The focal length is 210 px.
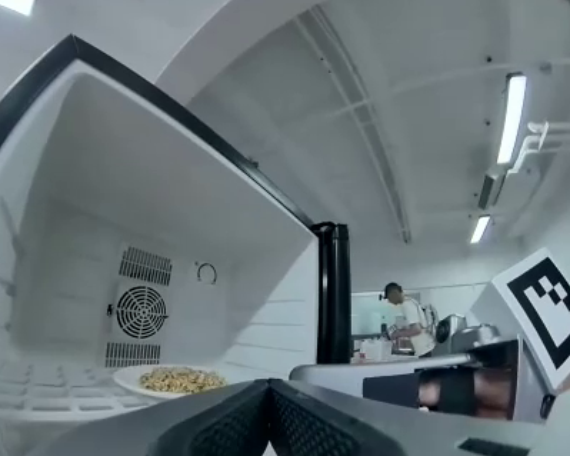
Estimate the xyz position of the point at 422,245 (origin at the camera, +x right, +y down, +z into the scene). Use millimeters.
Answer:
(3209, 284, 4704)

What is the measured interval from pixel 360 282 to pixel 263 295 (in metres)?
5.012

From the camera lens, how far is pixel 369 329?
4.622 metres

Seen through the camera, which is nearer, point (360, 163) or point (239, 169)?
point (239, 169)

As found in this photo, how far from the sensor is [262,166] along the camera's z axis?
3.159 metres

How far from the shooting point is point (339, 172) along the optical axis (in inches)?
128.17

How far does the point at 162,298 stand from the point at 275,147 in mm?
2837

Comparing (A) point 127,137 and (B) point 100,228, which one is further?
(B) point 100,228

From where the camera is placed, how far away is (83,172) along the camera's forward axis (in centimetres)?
17.7

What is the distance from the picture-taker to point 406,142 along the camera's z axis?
2.681 metres

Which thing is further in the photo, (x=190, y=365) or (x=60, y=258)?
(x=190, y=365)

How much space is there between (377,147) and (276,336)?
3.042 metres

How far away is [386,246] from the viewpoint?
16.409 feet

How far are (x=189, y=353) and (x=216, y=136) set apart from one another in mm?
338

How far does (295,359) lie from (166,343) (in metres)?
0.211

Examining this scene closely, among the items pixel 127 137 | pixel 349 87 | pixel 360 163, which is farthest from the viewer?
pixel 360 163

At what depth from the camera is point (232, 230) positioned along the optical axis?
0.328 metres

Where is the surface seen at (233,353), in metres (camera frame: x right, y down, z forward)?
(-0.093, 0.230, 0.343)

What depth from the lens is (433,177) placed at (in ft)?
10.338

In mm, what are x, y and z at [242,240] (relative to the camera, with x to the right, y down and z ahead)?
(-72, 21, 358)

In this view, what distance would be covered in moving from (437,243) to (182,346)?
564.6 cm

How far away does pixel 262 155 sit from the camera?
2.975 m

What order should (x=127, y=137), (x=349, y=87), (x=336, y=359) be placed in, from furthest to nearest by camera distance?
(x=349, y=87)
(x=336, y=359)
(x=127, y=137)
